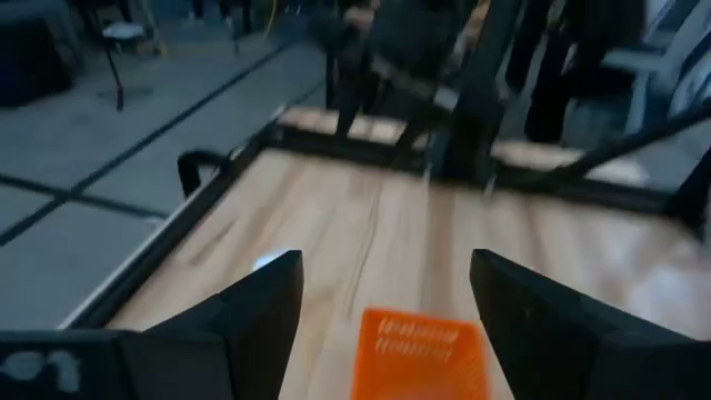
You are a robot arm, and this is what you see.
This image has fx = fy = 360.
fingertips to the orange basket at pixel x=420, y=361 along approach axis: 0.193 m
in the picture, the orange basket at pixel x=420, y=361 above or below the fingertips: Below
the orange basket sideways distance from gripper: Right 0.053 m
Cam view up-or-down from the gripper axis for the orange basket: Down
